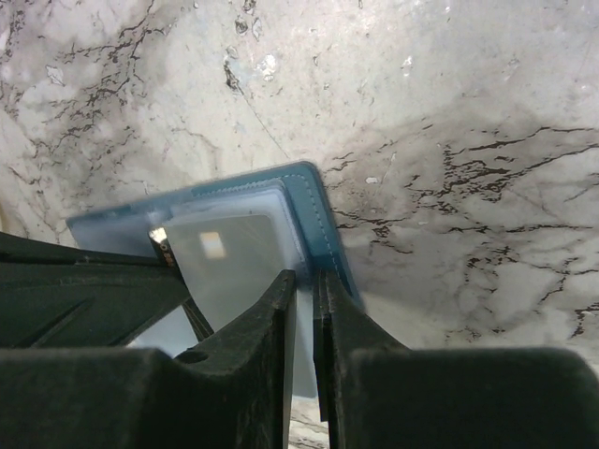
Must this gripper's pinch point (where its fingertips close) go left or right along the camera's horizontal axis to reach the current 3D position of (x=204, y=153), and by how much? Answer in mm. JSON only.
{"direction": "left", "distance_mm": 40}

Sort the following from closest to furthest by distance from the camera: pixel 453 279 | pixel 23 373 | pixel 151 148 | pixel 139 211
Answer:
pixel 23 373, pixel 453 279, pixel 151 148, pixel 139 211

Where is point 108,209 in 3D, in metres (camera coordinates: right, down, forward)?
(-0.097, -0.008, 0.212)

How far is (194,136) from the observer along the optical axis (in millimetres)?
158

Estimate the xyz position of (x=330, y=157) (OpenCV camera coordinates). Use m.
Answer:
(0.010, -0.022, 0.131)

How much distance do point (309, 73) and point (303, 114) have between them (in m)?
0.013

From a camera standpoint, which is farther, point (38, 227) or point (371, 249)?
point (38, 227)

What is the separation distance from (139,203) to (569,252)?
0.175 metres

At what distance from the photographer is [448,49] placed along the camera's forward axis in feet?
0.326

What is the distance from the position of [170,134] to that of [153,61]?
0.027 meters

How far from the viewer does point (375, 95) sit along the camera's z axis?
0.375 feet

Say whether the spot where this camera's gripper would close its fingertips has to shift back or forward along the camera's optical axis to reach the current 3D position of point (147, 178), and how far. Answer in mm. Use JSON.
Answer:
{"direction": "forward", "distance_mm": 35}

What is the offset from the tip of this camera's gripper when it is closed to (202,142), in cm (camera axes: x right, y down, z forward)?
(-4.0, -5.1, 0.8)

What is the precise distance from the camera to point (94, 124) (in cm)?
18.7

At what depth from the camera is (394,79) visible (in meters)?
0.110

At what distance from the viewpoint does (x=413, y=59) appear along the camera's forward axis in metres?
0.105

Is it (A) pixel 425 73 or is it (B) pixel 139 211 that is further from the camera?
(B) pixel 139 211

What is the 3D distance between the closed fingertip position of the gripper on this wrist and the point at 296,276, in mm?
6

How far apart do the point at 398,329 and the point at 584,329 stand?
0.195 feet

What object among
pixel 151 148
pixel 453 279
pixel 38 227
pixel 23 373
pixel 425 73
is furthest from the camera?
pixel 38 227

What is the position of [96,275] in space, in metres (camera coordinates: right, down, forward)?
(-0.077, 0.019, 0.159)

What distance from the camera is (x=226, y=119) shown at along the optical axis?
146 millimetres

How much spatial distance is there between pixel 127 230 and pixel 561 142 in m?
0.186

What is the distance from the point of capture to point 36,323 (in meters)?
0.157

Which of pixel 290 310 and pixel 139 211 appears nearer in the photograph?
pixel 290 310

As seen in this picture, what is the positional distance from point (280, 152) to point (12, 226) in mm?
233

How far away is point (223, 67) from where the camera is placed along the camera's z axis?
0.137 m
